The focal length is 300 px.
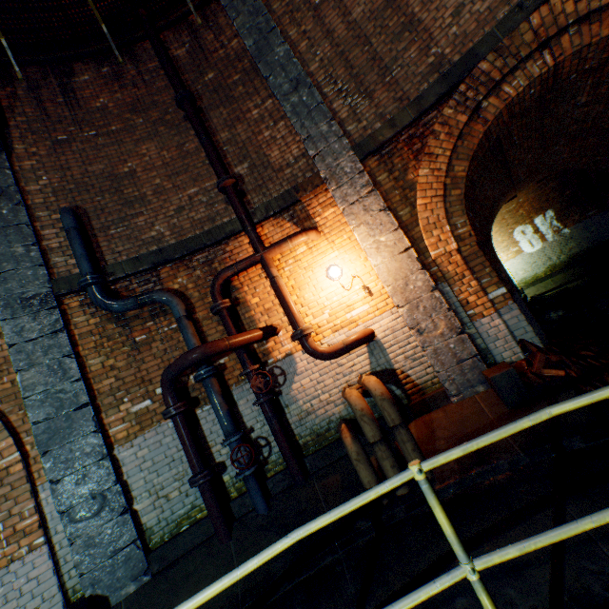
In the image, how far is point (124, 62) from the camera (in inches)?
254

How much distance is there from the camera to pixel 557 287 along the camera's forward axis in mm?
14938

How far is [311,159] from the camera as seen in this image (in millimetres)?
5652

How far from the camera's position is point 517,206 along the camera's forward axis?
51.7 ft

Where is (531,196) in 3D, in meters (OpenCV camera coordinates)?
(11.39, -5.42, 15.28)

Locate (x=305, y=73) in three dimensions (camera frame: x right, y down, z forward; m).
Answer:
(0.03, -4.22, 5.57)

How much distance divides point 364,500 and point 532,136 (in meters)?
9.97

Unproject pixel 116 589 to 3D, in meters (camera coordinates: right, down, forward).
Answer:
(-2.30, 3.50, 3.73)

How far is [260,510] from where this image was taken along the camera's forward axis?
433 centimetres

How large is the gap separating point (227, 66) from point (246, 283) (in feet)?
15.1

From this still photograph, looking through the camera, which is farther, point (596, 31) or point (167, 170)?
point (167, 170)

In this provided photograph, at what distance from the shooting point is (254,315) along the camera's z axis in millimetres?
5344

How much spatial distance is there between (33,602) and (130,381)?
8.46 feet

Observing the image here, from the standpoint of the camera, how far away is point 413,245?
504 cm

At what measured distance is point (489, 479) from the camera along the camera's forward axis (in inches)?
129

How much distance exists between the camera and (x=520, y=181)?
11.9 meters

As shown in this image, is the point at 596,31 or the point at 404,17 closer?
the point at 596,31

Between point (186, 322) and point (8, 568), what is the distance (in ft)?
11.4

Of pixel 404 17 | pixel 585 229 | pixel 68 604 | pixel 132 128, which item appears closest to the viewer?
pixel 68 604

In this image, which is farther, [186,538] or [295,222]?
[295,222]

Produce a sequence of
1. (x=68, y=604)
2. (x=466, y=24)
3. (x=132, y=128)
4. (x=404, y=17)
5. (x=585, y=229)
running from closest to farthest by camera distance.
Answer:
(x=68, y=604) < (x=466, y=24) < (x=404, y=17) < (x=132, y=128) < (x=585, y=229)

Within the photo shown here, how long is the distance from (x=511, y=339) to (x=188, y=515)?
5325mm

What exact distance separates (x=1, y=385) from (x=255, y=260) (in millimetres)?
3921
